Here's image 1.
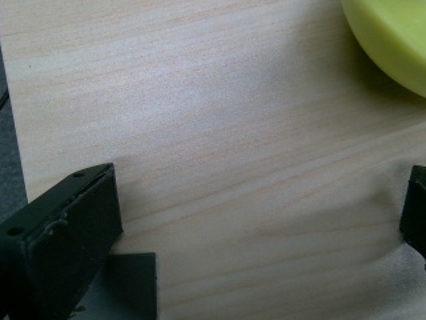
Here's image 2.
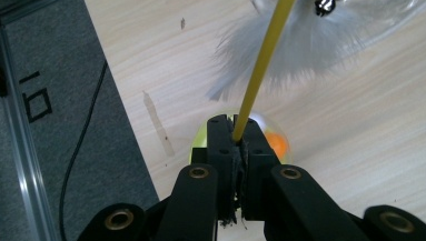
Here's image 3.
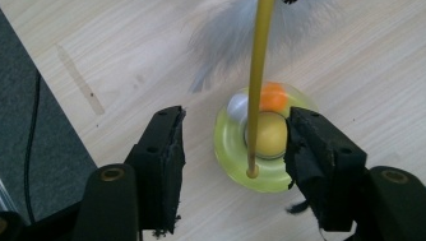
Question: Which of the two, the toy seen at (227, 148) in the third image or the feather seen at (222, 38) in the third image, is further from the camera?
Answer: The feather.

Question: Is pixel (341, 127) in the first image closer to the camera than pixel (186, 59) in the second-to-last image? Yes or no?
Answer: Yes.

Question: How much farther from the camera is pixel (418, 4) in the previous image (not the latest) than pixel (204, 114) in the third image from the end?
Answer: 19.0 centimetres.

